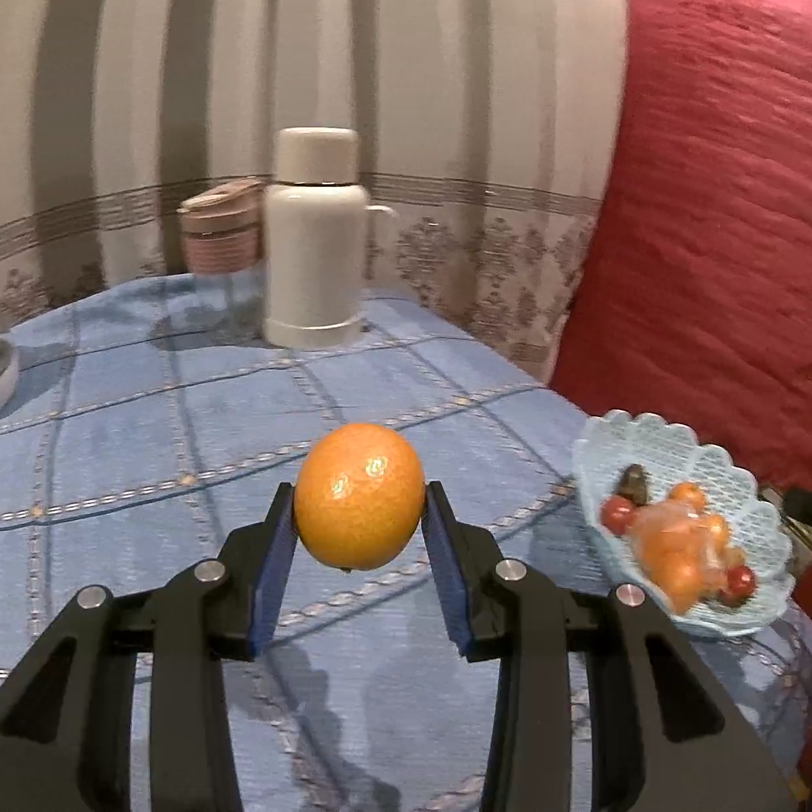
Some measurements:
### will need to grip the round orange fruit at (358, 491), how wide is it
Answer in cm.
~3.6 cm.

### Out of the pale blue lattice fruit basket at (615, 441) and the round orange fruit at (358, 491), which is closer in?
The round orange fruit.

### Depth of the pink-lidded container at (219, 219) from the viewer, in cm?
~36.6 cm.

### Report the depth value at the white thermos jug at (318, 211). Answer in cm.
~37.9 cm.

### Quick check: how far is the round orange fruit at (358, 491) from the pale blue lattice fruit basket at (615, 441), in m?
~0.276 m.

